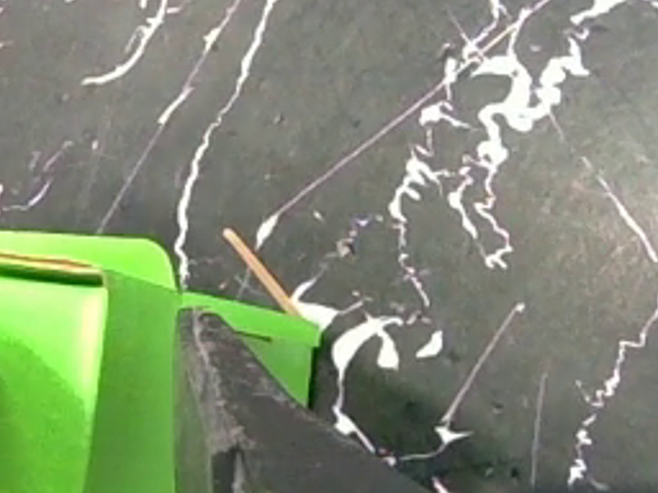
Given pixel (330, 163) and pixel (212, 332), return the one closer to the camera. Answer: pixel (212, 332)
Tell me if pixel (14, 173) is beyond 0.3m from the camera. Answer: no
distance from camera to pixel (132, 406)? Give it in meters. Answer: 0.154m
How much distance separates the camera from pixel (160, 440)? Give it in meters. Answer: 0.158m
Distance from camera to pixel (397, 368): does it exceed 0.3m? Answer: no
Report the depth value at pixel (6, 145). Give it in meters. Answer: 0.244m
